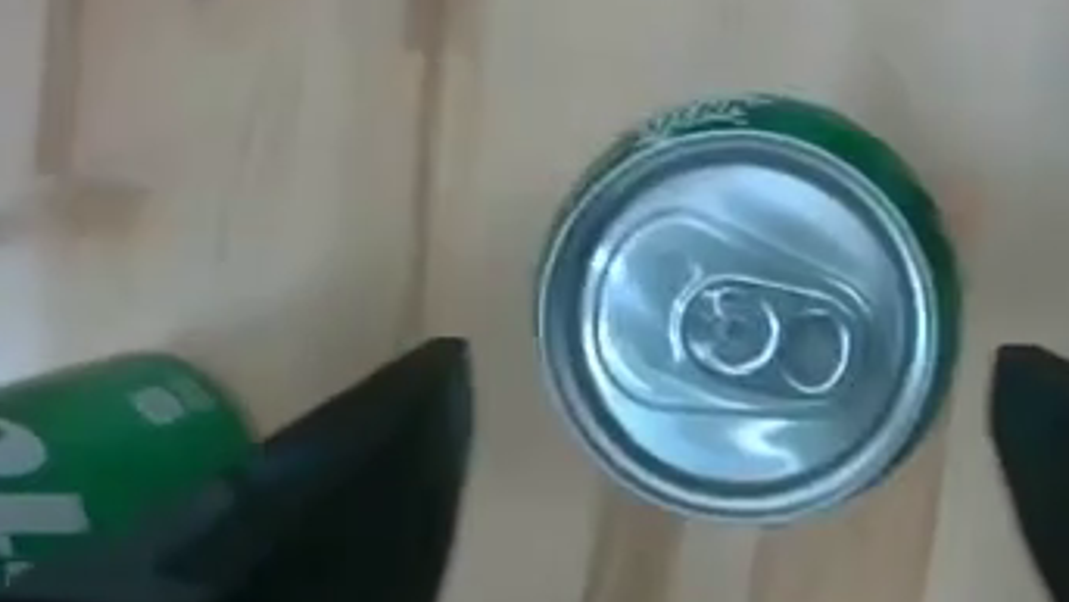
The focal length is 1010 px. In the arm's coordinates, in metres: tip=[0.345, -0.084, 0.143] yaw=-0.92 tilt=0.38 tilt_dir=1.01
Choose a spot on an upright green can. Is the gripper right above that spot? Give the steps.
Upright green can: pixel (749, 341)
Spot straight below the gripper: (745, 350)
Error right in the picture ≈ 0.000 m
Error up in the picture ≈ 0.001 m
Picture right, in the arm's axes = (cos(yaw), sin(yaw)) = (cos(-0.92), sin(-0.92)) = (0.606, -0.796)
Picture up, in the arm's axes = (-sin(yaw), cos(yaw)) = (0.796, 0.606)
Move = error right × picture right + error up × picture up = 0.000 × (0.606, -0.796) + 0.001 × (0.796, 0.606) = (0.001, 0.001) m
Goal = tip + move = (0.345, -0.084) + (0.001, 0.001) = (0.346, -0.083) m
Length of the move = √(0.001² + 0.001²) = 0.001 m
Lined up (within 0.02 m)? 0.001 < 0.02, so yes
